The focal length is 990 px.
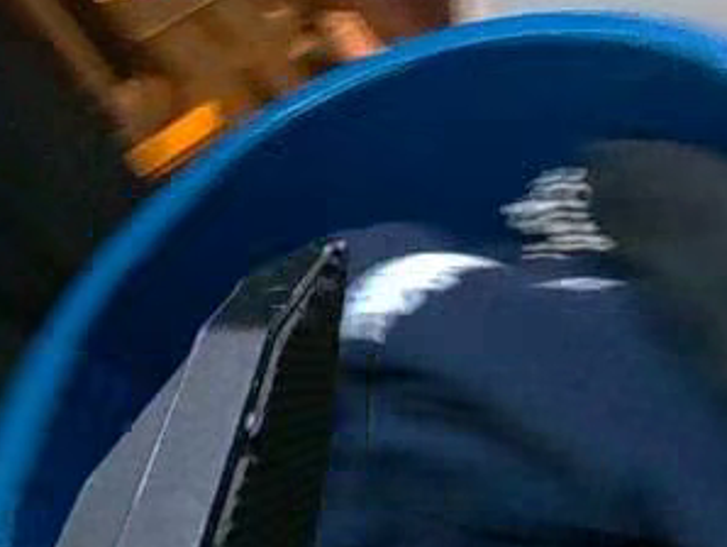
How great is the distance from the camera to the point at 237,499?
0.080 m

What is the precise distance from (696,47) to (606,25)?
40 millimetres

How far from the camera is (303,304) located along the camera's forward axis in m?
0.097

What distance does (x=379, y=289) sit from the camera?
0.295m

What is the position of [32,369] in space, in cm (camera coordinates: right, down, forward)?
(-10.8, 3.0, 35.5)

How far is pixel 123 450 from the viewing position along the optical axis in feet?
0.284

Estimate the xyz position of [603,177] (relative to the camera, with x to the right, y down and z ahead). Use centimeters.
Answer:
(7.8, -3.1, 31.2)

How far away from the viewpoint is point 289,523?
0.296ft

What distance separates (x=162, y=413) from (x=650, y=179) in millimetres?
231

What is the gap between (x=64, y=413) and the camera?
0.351 metres

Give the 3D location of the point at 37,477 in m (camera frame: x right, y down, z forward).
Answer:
(-0.099, 0.062, 0.336)

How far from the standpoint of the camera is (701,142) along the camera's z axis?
32.5 centimetres

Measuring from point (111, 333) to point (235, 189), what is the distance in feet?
0.228

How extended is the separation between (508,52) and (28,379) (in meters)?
0.202

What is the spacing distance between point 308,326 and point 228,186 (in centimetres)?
29.8

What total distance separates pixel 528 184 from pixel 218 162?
122 mm

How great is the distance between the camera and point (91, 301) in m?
0.366

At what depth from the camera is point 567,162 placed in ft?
1.253
